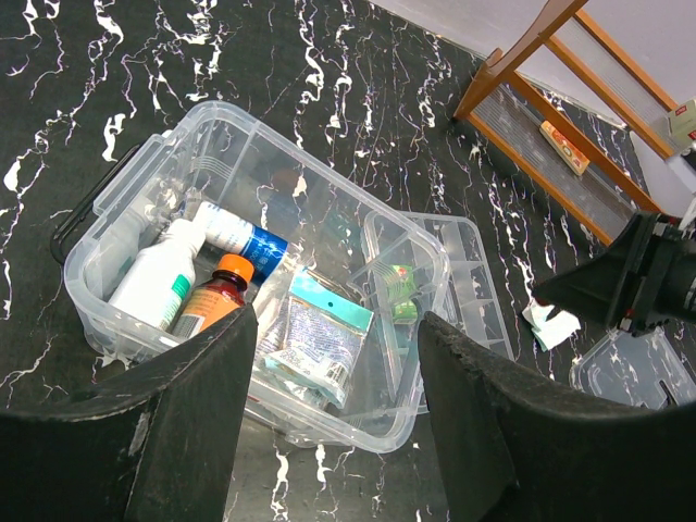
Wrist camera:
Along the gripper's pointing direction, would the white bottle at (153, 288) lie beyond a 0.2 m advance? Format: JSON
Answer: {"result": false}
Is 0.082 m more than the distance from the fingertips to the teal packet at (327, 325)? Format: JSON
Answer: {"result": false}
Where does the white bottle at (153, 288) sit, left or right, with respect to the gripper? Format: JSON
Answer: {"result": "left"}
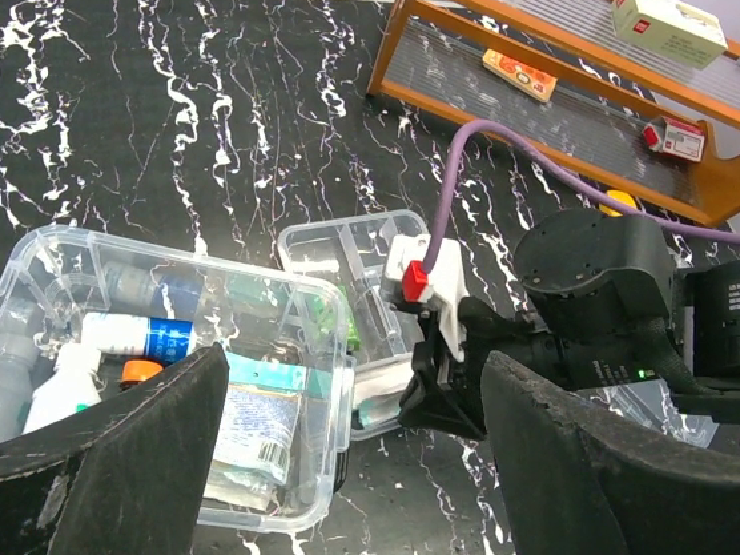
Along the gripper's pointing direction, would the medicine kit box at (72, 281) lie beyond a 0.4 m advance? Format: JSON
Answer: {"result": false}
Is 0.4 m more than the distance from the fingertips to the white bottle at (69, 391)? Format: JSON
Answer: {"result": true}
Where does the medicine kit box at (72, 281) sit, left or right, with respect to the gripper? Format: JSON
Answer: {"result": "left"}
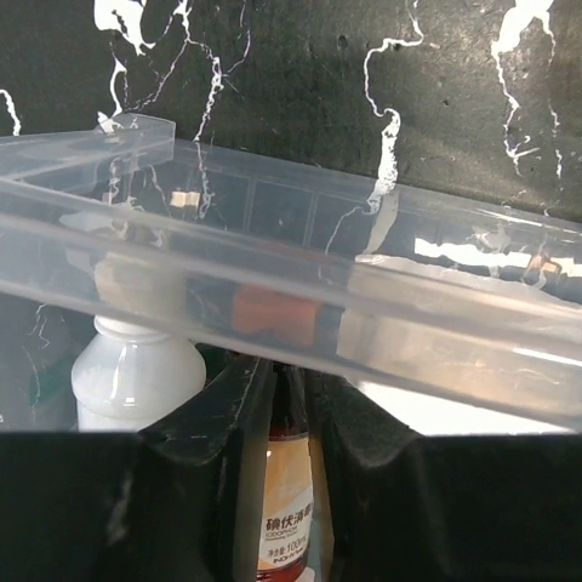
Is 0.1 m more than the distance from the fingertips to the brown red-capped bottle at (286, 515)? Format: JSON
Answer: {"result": true}
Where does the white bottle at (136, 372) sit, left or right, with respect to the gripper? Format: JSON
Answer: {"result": "left"}
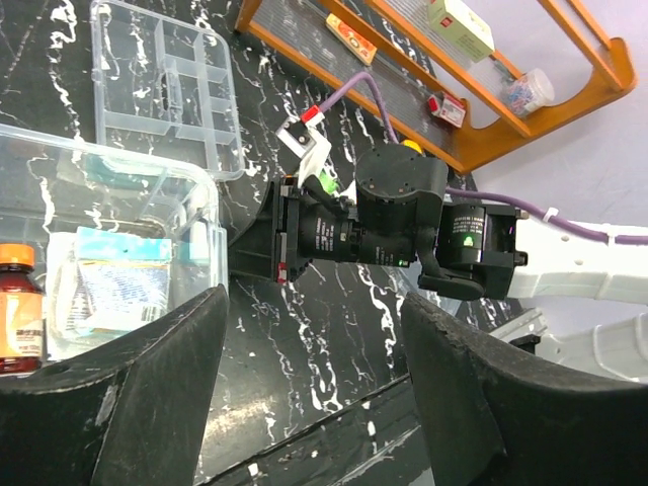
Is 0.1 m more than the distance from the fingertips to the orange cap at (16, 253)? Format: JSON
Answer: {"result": false}
